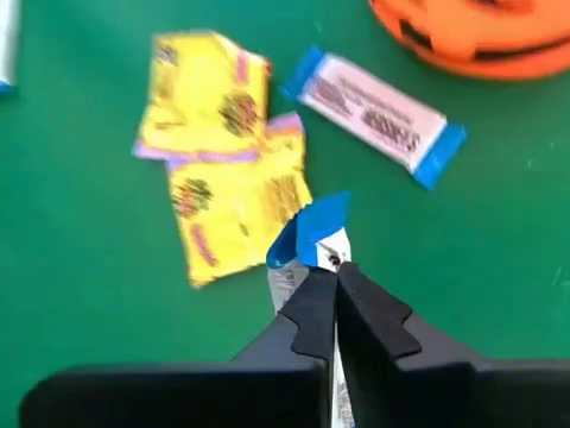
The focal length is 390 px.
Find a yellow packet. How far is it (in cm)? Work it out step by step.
Pixel: (208, 83)
Edges: (201, 150), (209, 32)
Apparent size = sqrt((209 - 201)^2 + (150 - 32)^2) = 118 px
Actual size: about 6.9 cm
Depth = focal length * actual size / apparent size = 390 * 6.9 / 118 = 22.8 cm
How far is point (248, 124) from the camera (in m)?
0.208
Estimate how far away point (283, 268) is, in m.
0.107
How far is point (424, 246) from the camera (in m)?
0.188
